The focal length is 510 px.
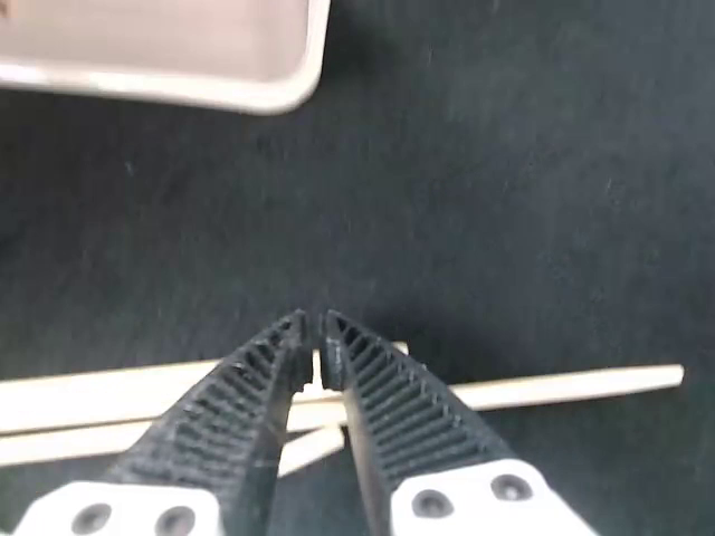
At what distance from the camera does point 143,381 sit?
14.7cm

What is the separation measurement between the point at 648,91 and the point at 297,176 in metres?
0.126

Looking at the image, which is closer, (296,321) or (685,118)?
(296,321)

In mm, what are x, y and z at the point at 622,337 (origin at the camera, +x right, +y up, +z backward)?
(83, -23, -155)

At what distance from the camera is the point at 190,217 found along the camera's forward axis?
16.1 centimetres

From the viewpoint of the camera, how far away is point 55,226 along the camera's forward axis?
0.159 metres

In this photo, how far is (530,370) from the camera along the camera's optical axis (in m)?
0.151

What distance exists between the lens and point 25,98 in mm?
170

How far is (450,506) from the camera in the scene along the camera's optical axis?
74 millimetres

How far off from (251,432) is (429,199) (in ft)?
0.331

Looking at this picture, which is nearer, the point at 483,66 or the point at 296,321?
the point at 296,321

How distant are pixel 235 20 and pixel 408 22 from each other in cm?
7.6

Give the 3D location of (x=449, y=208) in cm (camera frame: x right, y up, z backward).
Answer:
(3.2, 1.7, -16.4)

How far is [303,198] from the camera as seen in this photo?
6.46 inches

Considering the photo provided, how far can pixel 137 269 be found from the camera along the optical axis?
0.156 meters

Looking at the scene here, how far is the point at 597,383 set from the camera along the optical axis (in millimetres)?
151

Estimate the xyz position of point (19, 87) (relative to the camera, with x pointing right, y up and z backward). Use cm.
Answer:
(-11.2, 5.8, -17.1)

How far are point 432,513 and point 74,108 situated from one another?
16.6 cm

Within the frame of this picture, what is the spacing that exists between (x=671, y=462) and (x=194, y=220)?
0.522 feet

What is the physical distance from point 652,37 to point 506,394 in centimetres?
14.1
